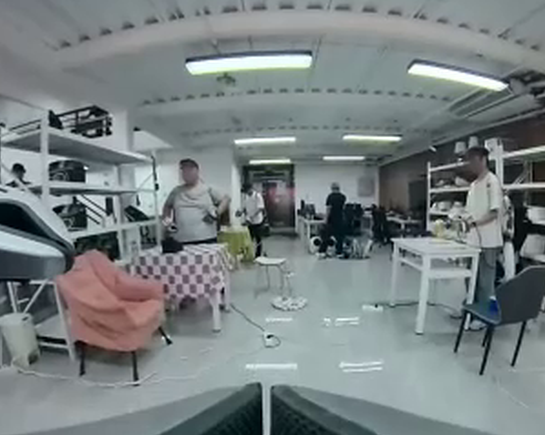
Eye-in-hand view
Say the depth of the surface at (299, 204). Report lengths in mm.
6016 mm
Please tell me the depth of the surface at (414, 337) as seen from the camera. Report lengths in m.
2.279 m
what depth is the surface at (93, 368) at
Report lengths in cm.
181.1 cm
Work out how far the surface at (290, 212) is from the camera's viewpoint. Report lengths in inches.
239.0 in
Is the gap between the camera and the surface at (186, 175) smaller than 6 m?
yes
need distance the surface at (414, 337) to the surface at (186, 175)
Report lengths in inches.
118.5 in
